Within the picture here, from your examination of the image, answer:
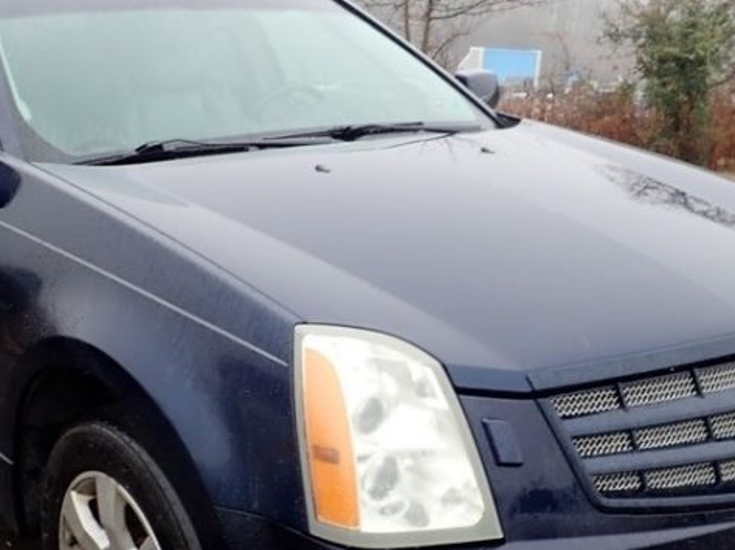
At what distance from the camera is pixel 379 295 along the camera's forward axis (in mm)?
2075

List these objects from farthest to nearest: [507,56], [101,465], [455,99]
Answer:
[507,56] > [455,99] > [101,465]

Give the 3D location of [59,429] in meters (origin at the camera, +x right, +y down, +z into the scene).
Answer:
(-0.72, 0.36, 2.55)

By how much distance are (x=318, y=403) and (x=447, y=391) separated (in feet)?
0.73

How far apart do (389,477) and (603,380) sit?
0.43 m

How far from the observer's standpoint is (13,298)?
8.45 ft

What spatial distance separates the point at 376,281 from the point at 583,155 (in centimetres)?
132

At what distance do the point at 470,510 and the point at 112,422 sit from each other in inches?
32.5

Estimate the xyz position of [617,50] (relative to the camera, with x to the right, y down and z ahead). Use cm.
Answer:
(312, -279, 1415)

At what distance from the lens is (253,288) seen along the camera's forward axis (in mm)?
2074

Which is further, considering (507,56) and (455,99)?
(507,56)

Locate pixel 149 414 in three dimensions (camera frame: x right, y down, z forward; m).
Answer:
(-0.43, 0.27, 2.12)

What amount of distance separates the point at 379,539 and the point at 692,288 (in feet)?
2.83

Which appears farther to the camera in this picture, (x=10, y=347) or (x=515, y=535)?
(x=10, y=347)

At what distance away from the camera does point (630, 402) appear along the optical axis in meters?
2.00

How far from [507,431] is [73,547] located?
3.69ft

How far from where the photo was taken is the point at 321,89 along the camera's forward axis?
3.46 meters

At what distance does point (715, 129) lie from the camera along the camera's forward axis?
1462 cm

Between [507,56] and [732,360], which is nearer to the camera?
[732,360]

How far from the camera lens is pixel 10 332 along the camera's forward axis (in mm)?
2579

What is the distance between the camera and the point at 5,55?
9.96ft

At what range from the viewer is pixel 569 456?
6.24ft

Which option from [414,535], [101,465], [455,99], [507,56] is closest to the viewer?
[414,535]
